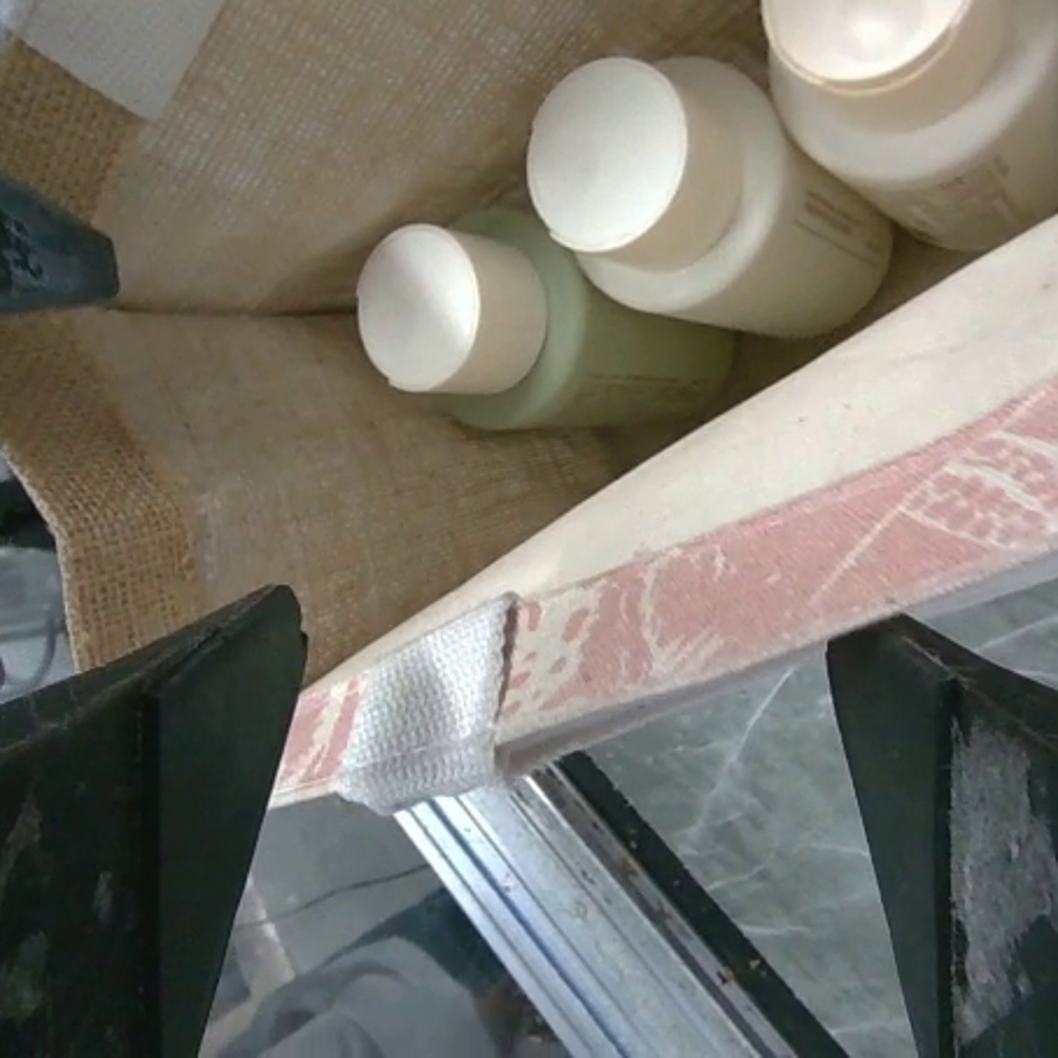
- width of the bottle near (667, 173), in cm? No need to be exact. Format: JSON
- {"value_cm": 6}
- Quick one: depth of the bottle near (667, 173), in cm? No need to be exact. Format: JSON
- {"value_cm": 21}
